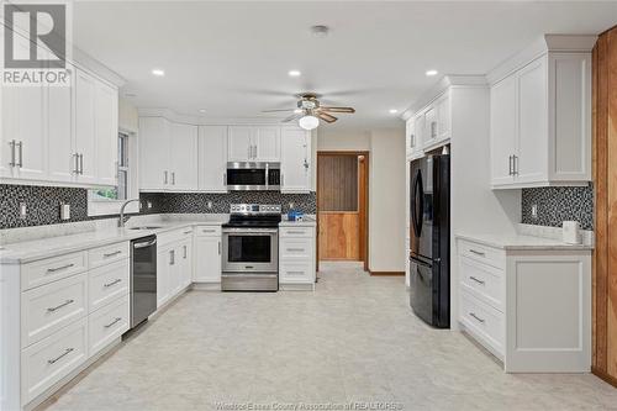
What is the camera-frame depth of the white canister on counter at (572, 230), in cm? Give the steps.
Edges: (571, 220), (571, 244)
Real size across the line of sight ≈ 17.1 cm
Size in the image = 244 - 220 = 24 px
Focal length ≈ 420 px
Depth = focal length · real size / size in the image = 420 · 17.1 / 24 = 299.3 cm
